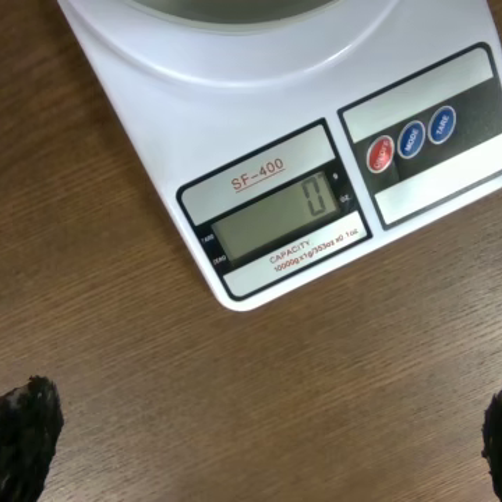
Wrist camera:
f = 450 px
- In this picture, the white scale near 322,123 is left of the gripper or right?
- right
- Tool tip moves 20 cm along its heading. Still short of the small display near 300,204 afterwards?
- no
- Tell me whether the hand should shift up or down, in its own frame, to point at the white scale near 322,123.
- up
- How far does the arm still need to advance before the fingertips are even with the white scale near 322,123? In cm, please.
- 11.6 cm
